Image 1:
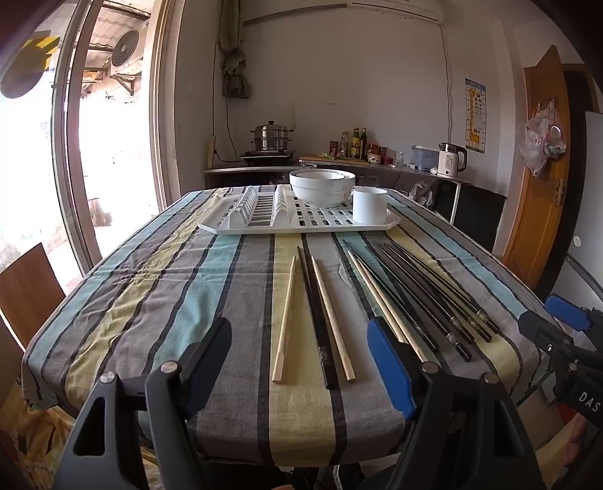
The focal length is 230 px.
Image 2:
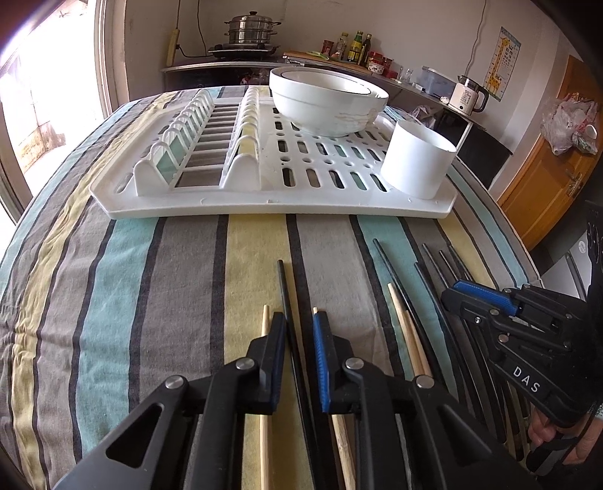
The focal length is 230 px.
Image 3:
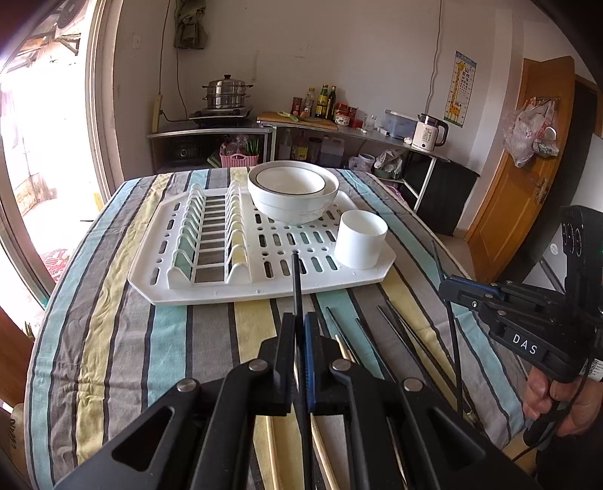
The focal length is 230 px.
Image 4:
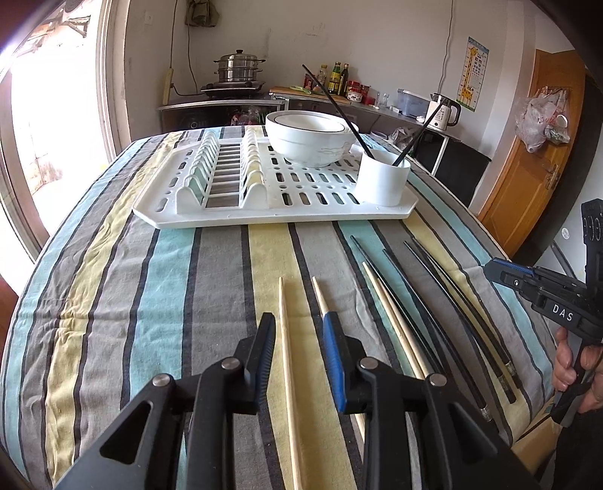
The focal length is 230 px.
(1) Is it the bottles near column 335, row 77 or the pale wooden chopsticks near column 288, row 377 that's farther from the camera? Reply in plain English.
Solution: Between the bottles near column 335, row 77 and the pale wooden chopsticks near column 288, row 377, the greater distance from the camera belongs to the bottles.
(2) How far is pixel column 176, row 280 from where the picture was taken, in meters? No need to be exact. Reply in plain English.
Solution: From the viewpoint of this photo, pixel column 176, row 280 is 0.19 m away.
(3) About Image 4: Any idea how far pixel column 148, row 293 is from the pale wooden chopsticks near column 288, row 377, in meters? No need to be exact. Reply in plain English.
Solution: The Euclidean distance from pixel column 148, row 293 to the pale wooden chopsticks near column 288, row 377 measures 0.14 m.
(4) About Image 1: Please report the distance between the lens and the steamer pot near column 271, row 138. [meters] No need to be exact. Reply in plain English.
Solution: Judging by eye, the steamer pot near column 271, row 138 is 1.41 m from the camera.
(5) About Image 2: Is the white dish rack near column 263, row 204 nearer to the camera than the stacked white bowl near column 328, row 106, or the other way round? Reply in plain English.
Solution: Measured from the camera, the closer of the stacked white bowl near column 328, row 106 and the white dish rack near column 263, row 204 is the white dish rack.
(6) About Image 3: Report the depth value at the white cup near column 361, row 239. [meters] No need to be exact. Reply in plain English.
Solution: The white cup near column 361, row 239 is at a depth of 0.29 m.
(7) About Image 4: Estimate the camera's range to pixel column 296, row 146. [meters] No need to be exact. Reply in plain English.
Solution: Pixel column 296, row 146 lies at roughly 0.31 m from the camera.
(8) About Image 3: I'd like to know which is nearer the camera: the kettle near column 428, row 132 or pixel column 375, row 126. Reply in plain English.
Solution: Comparing how far the kettle near column 428, row 132 and pixel column 375, row 126 are from the camera, the nearer is the kettle near column 428, row 132.
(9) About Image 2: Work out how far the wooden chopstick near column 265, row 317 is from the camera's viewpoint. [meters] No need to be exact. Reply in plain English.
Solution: The distance between the camera and the wooden chopstick near column 265, row 317 comes out to 0.13 m.
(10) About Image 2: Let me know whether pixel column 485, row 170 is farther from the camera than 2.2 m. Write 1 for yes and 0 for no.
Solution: 0
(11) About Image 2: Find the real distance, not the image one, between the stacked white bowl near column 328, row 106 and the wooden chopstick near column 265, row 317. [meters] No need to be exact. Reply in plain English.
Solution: The estimated distance from the wooden chopstick near column 265, row 317 to the stacked white bowl near column 328, row 106 is 0.21 m.
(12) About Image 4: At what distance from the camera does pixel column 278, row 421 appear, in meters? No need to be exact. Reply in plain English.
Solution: The range from the camera to pixel column 278, row 421 is 0.12 m.
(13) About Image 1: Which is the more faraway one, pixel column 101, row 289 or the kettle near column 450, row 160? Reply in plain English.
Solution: Between pixel column 101, row 289 and the kettle near column 450, row 160, the more distant from the lens is the kettle near column 450, row 160.
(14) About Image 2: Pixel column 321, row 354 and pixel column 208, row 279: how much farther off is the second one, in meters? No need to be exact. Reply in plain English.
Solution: Taking pixel column 321, row 354 as the reference, pixel column 208, row 279 is farther away by 0.05 m.
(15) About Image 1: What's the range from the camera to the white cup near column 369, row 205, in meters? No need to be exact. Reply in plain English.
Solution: In camera coordinates, the white cup near column 369, row 205 has a depth of 0.40 m.
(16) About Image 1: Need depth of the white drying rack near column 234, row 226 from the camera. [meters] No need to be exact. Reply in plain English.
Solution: Looking through the camera, the white drying rack near column 234, row 226 is about 0.40 m away.
